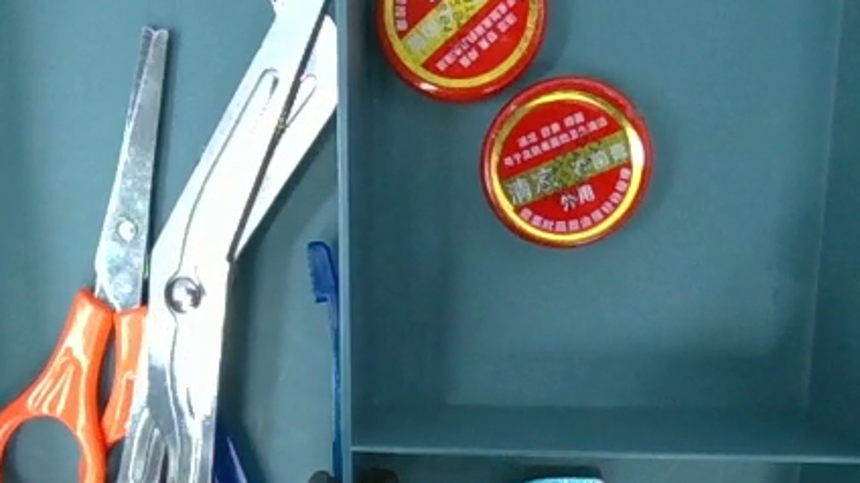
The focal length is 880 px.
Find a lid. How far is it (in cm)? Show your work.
Position in the image: (461, 9)
Opposite edges: (378, 12), (544, 12)
Size in the image = 544 - 378 = 166 px
Physical size ~ 2.5 cm
Distance from the camera = focal length * physical size / size in the image = 880 * 2.5 / 166 = 13.3 cm
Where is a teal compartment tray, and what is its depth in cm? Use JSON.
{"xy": [688, 358], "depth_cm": 15.2}
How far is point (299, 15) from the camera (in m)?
0.141
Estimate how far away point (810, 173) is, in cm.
14.5
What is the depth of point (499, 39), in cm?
13.2
